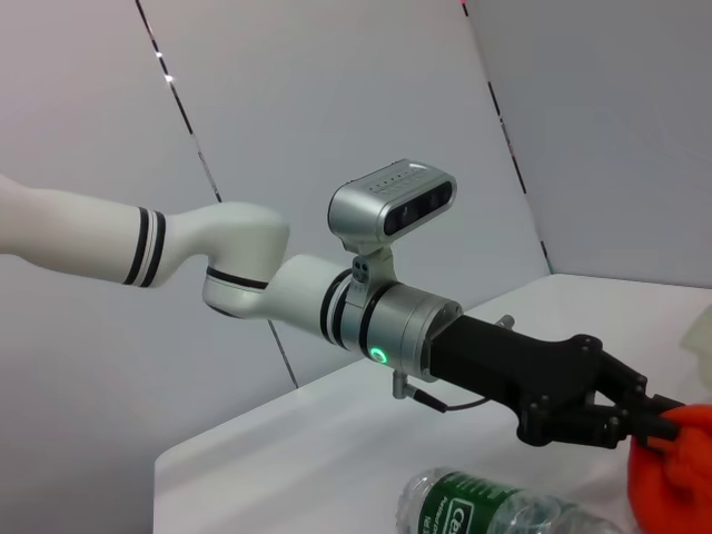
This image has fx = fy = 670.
| the orange near (x=673, y=468) camera depth (cm) | 36.4 |
| further back: the spot at pixel (x=415, y=88) or the spot at pixel (x=435, y=487) | spot at pixel (x=415, y=88) |
| the spot at pixel (x=295, y=128) depth (cm) | 87.7 |
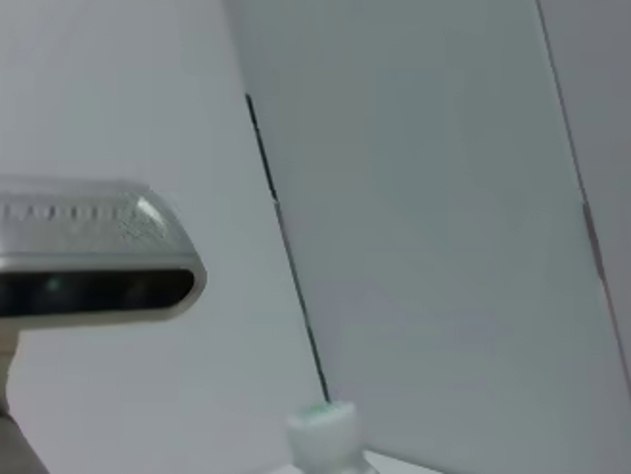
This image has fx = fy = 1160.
| the spot at pixel (x=227, y=131) camera depth (cm) | 102.0 |
| further back: the spot at pixel (x=282, y=413) or the spot at pixel (x=449, y=39) | spot at pixel (x=282, y=413) |
| the spot at pixel (x=409, y=48) depth (cm) | 79.1 |
